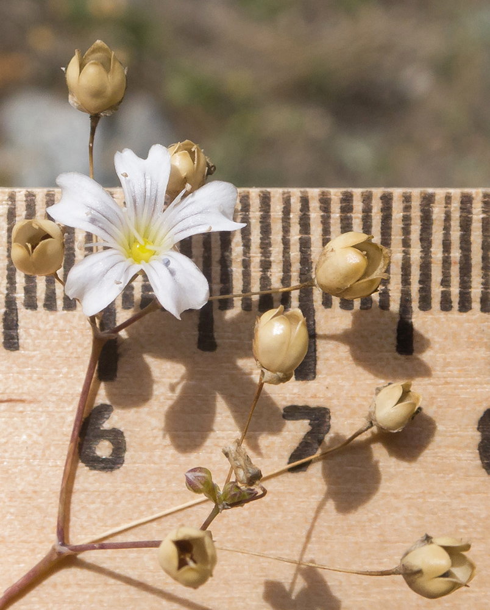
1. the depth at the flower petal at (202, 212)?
4.6 centimeters.
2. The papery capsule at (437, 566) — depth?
4.3 centimeters from the camera.
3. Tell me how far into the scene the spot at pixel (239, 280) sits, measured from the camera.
Roughly 5.0 centimeters from the viewpoint.
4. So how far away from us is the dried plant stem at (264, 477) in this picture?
It's 4.9 centimeters away.
